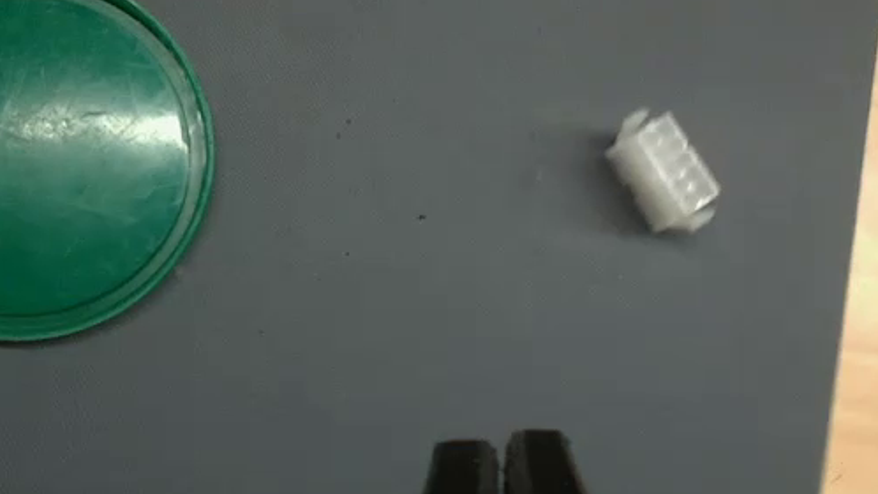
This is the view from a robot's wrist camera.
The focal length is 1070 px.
The tiny white terminal length?
(A) 3.2cm
(B) 2.2cm

A

Please determine how far apart the green lid @ (34, 150) and the tiny white terminal @ (665, 173) are.
(A) 7.8cm
(B) 4.1cm
(C) 14.8cm
(D) 2.1cm

C

